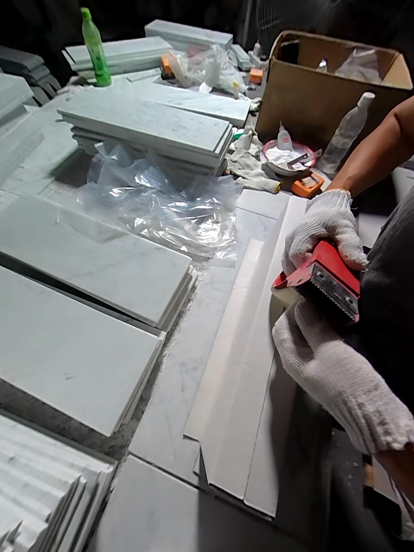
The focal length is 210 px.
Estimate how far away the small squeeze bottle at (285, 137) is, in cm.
68.8
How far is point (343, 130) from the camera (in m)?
0.61
